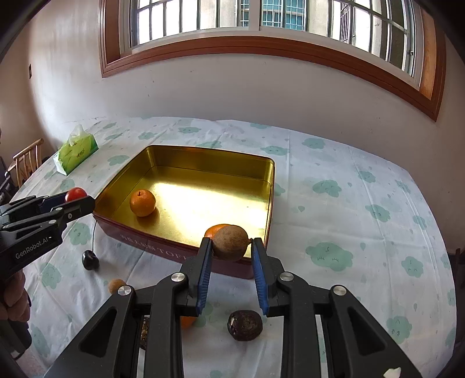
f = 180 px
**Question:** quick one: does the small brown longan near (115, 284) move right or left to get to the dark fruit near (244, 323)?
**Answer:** right

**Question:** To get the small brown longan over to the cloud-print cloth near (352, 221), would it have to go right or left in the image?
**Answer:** right

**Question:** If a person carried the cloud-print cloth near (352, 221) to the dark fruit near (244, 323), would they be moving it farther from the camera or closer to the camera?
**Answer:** closer

